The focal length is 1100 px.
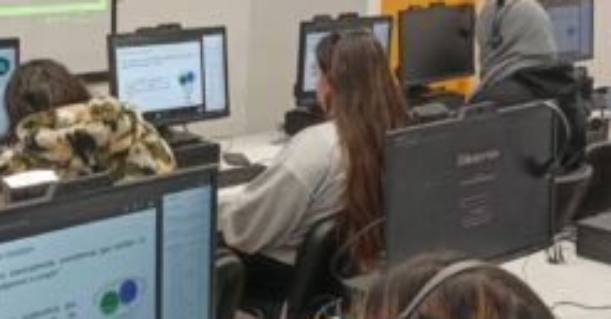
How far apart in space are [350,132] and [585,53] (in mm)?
3913

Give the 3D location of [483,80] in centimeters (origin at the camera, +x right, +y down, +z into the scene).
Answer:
(79, -36, 512)

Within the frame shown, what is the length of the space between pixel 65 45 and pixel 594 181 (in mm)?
3136

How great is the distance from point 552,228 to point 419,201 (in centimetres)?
50

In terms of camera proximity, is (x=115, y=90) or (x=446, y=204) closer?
(x=446, y=204)

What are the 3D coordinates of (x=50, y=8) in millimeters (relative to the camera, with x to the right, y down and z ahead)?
(-1380, -823, 5858)

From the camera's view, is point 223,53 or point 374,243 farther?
point 223,53

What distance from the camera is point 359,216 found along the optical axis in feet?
9.83

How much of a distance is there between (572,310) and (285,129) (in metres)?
2.32

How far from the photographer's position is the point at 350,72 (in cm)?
297

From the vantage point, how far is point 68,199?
58.0 inches

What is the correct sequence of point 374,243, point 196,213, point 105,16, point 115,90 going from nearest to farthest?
point 196,213 < point 374,243 < point 115,90 < point 105,16

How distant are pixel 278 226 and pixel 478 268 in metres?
2.05

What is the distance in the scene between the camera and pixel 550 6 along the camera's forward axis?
6.35 m

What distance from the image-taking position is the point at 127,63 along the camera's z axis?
416cm

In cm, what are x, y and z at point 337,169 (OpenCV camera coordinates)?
(9, 3, 315)

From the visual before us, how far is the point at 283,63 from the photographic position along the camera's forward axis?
689 cm

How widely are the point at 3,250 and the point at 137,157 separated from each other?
99cm

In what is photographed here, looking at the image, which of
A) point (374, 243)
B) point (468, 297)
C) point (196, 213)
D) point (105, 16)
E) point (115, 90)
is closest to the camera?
point (468, 297)

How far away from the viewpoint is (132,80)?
4186mm

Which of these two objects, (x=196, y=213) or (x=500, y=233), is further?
(x=500, y=233)

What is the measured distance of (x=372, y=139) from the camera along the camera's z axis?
2.97 meters

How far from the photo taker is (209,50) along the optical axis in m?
4.46
